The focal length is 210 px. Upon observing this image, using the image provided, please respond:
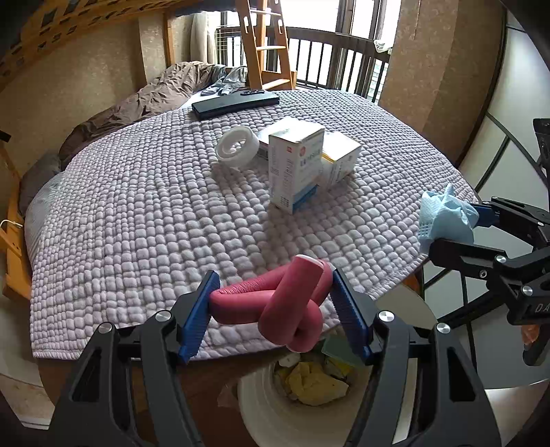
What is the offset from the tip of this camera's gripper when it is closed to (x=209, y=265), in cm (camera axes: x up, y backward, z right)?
(0.5, -2.7, -4.9)

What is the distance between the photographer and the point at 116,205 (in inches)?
7.55

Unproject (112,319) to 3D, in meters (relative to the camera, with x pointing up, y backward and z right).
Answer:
(-0.074, -0.121, -0.129)

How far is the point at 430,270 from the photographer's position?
86.8 centimetres

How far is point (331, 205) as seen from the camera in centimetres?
20.3

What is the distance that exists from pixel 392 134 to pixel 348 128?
0.321ft

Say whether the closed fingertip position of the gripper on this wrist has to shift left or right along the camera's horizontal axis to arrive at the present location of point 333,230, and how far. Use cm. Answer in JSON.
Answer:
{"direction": "right", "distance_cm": 5.4}

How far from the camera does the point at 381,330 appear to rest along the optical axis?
67 millimetres

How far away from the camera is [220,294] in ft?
0.311

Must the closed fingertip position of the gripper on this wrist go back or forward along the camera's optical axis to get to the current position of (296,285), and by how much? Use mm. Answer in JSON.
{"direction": "back", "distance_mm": 50}

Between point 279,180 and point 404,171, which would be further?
point 404,171

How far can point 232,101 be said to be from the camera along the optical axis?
0.326 metres

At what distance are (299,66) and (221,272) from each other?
2265 millimetres

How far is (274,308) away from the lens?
0.258 feet

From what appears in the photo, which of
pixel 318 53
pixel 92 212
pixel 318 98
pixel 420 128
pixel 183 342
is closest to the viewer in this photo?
pixel 183 342

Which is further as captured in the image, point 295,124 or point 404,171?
point 404,171

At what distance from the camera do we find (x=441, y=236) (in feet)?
0.346

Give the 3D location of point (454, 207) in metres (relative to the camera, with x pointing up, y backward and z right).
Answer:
(0.012, -0.101, 0.118)

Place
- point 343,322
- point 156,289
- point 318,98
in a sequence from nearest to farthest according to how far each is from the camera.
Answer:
point 343,322 < point 156,289 < point 318,98

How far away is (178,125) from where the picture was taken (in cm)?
29.5

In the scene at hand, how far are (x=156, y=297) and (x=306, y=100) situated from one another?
422mm

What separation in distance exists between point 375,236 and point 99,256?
266 mm

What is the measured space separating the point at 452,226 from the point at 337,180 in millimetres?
139

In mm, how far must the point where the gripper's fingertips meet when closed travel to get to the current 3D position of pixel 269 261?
34

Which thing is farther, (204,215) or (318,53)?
(318,53)

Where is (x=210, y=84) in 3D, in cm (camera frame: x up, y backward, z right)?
(126.7, -152.5, -56.2)
